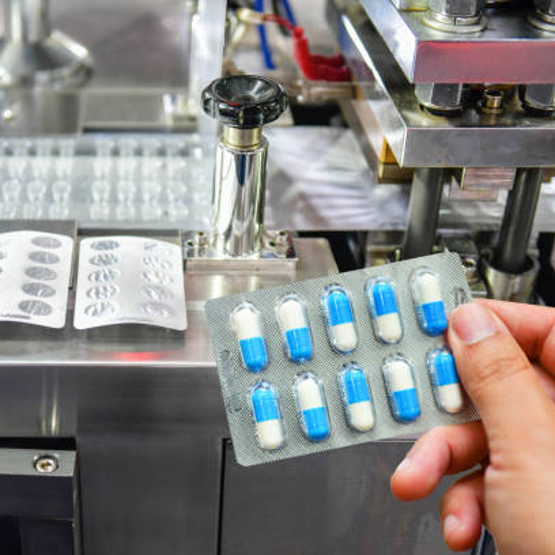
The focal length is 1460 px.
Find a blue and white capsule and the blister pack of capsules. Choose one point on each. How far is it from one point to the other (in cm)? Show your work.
Blue and white capsule: at (312, 407), depth ≈ 45.2 cm
Blister pack of capsules: at (339, 359), depth ≈ 45.8 cm
Offset across the image ≈ 1.7 cm
Depth offset = 45.8 - 45.2 = 0.6 cm
Total distance = √(offset across the image² + depth offset²) = √(1.7² + 0.6²) = 1.8 cm
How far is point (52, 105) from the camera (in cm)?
64.2
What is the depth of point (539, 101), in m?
0.484
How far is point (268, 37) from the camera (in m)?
0.664
